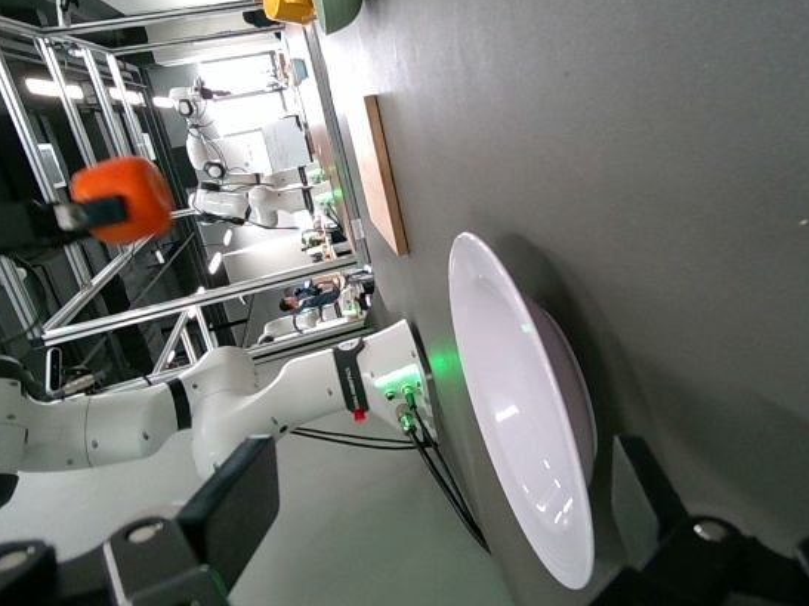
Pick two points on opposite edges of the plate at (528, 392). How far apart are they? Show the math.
Physical span ≈ 18.4 cm
Opposite edges: (475, 236), (589, 578)
Apparent span = √((589 − 475)² + (578 − 236)²) = 360 px
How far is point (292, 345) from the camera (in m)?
1.582
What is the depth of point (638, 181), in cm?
21.7
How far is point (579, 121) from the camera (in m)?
0.250
